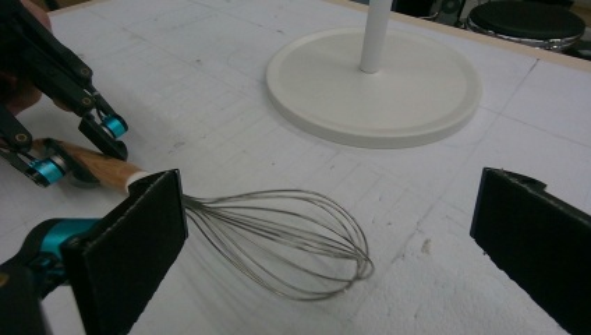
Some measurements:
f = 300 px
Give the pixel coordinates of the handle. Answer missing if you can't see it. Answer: (105, 170)
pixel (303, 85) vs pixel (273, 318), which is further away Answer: Pixel (303, 85).
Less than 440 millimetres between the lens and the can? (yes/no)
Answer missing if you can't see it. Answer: missing
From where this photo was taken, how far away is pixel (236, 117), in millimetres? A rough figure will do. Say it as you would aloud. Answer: Two hundred seventy-five millimetres.
